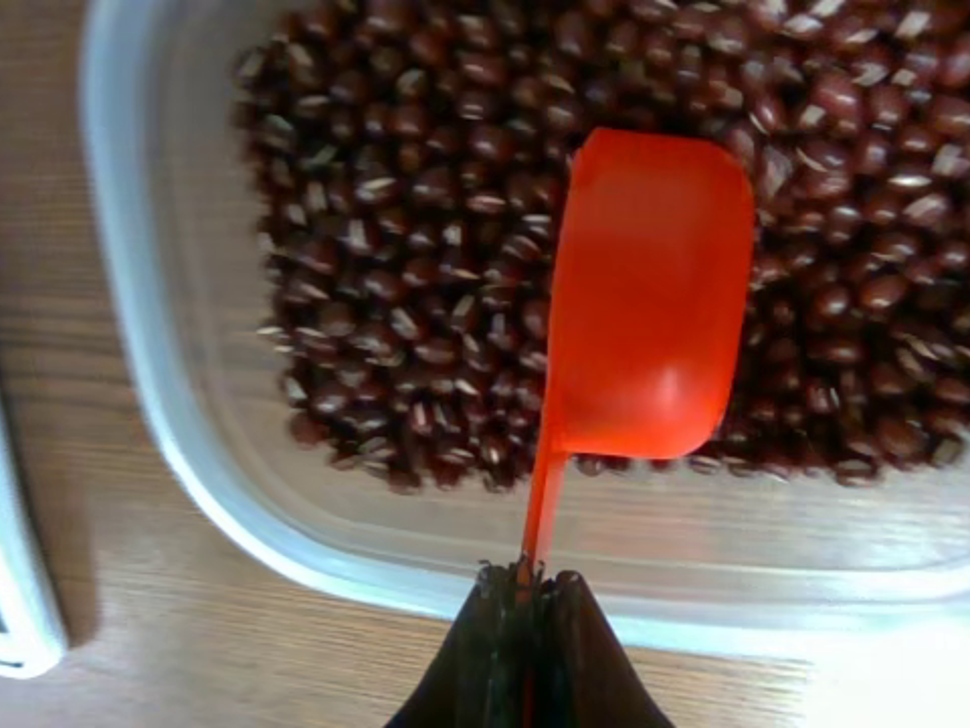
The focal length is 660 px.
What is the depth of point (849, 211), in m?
0.11
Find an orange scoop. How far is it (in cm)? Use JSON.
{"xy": [657, 225], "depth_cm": 9.9}
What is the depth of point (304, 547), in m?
0.21
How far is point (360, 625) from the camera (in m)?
0.21
